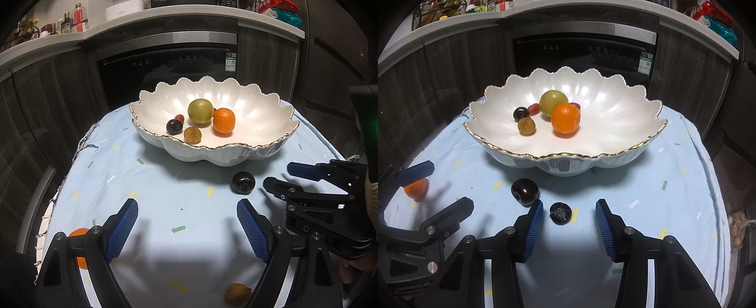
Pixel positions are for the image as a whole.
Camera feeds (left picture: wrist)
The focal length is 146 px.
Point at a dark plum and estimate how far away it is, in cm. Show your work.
Position in the image: (243, 183)
Edges: (241, 194), (246, 171)
Span in the image = sqrt((246 - 241)**2 + (194 - 171)**2) = 24 px
True span ~ 2.6 cm
Distance from the camera = focal length * true span / span in the image = 146 * 2.6 / 24 = 15.8 cm
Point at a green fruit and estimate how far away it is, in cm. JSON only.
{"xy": [200, 111], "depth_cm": 23.4}
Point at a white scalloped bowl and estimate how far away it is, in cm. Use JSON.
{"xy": [255, 101], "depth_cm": 27.3}
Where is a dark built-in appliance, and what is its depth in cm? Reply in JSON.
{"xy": [164, 69], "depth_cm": 48.3}
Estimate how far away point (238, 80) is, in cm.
51.5
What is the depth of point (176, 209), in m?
0.152
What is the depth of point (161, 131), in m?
0.240
